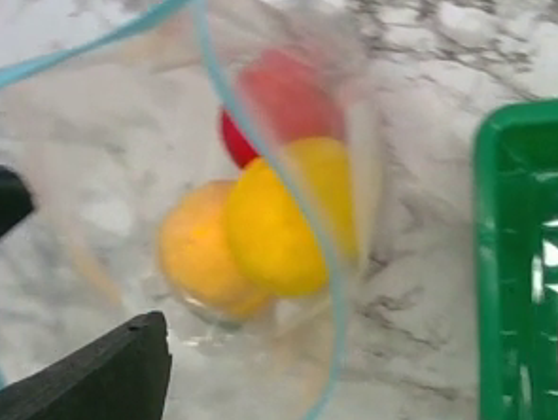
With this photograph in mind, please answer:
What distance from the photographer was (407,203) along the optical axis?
413 mm

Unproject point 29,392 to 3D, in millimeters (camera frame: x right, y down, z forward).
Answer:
(-34, 25, 108)

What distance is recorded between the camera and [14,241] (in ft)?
1.826

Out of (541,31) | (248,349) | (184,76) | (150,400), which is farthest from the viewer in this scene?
(184,76)

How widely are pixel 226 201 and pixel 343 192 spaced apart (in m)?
0.056

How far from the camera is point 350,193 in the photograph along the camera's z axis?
1.139ft

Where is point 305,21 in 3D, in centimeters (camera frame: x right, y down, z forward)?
(1.8, -11.8, 47.2)

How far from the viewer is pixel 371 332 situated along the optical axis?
1.340 ft

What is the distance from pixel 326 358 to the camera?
41.9cm

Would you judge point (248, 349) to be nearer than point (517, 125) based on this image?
No

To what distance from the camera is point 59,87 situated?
1.854 ft

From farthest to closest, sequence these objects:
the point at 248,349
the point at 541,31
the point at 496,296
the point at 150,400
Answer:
1. the point at 248,349
2. the point at 541,31
3. the point at 496,296
4. the point at 150,400

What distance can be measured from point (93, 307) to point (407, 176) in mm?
230

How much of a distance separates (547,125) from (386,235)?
0.121 m

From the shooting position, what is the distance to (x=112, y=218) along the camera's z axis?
0.517 m

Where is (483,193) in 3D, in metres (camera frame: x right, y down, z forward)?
(0.093, -0.007, 0.329)

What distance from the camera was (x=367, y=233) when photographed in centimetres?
35.6

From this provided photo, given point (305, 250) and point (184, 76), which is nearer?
point (305, 250)

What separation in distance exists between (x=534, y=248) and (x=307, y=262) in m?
0.125

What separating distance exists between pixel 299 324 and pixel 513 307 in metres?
0.141

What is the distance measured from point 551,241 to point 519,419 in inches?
3.81

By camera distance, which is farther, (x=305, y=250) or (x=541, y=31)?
(x=541, y=31)

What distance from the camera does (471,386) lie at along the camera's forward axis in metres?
0.375
